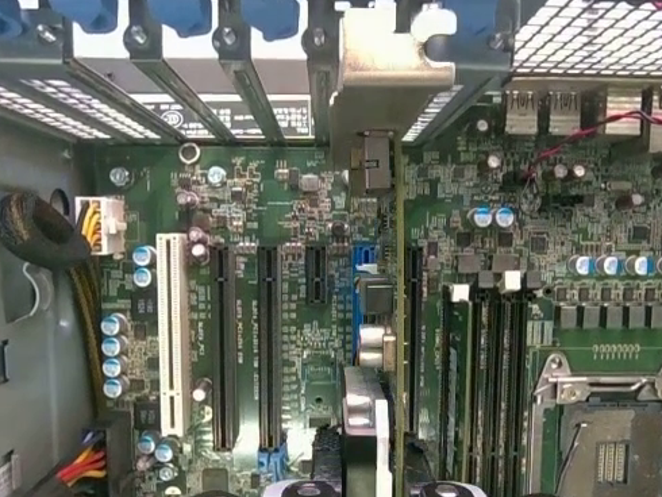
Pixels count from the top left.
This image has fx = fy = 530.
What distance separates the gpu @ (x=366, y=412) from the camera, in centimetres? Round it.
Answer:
About 13 cm from the camera.
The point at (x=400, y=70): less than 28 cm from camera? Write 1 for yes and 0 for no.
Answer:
1
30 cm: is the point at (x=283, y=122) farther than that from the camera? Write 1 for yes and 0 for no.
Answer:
0
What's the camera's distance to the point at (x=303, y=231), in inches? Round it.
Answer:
9 in.
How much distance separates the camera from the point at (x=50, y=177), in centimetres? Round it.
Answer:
I'd estimate 21 cm.
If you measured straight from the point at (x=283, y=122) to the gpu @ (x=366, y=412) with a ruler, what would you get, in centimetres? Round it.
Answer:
That's roughly 11 cm.
